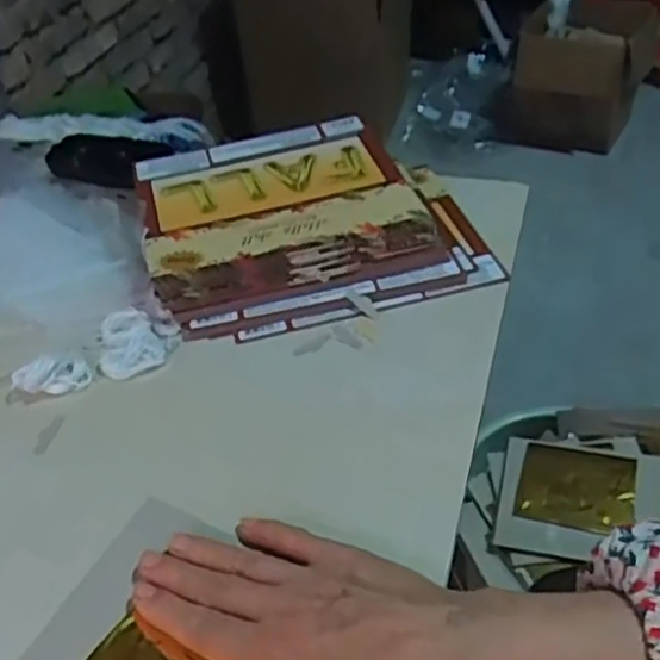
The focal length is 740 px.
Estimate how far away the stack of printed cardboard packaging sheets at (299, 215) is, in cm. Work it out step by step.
Edges: (146, 266), (451, 195)
Physical size ≈ 23.1 cm
Size in the image = sqrt((451 - 146)^2 + (266 - 195)^2) = 313 px
Depth = focal length * physical size / size in the image = 740 * 23.1 / 313 = 54.6 cm
